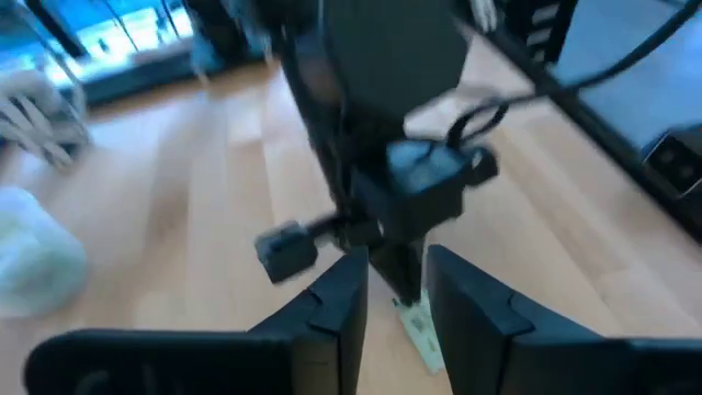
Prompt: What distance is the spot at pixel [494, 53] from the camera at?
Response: 470 millimeters

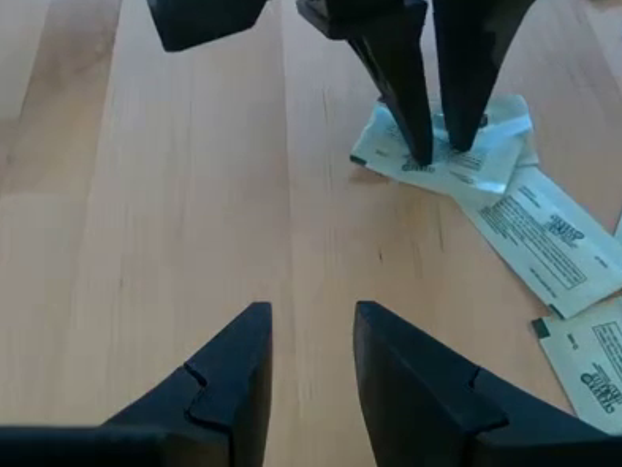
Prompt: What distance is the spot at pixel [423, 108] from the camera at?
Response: 197 millimeters

